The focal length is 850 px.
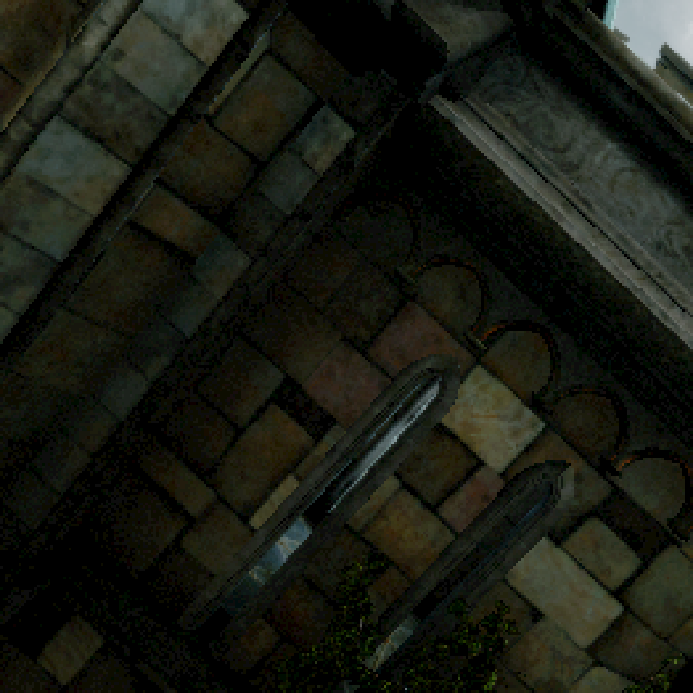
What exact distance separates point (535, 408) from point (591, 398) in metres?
0.34

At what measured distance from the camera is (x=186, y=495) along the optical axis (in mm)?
5639

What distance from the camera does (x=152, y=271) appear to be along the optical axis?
16.4 feet

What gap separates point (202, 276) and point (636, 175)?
2.56 m

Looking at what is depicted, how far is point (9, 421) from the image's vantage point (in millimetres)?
5139

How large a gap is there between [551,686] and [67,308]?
12.0ft

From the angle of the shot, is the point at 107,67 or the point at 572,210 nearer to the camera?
the point at 107,67

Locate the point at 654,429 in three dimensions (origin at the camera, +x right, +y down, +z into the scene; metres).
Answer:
(1.87, 0.51, 4.88)

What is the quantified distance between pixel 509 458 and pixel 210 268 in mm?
2101

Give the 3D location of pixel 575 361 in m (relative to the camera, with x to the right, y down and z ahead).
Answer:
(1.39, 0.10, 4.98)

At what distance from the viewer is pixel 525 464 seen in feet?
16.8

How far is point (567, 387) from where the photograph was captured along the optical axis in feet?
16.3

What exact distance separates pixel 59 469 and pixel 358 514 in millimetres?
1822

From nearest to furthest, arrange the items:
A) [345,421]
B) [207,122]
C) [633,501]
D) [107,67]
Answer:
[107,67] → [207,122] → [633,501] → [345,421]

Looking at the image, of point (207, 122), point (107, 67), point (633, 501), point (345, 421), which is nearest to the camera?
point (107, 67)

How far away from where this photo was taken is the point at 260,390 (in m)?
5.50

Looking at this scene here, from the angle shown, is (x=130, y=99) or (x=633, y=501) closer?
(x=130, y=99)

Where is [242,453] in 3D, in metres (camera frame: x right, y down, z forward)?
(-0.64, 0.72, 5.54)

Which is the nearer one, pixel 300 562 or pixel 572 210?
pixel 572 210

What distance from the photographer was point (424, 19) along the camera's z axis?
14.5 ft

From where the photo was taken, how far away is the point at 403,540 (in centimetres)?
531

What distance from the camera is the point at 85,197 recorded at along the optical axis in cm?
431

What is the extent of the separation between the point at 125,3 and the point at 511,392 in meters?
2.84
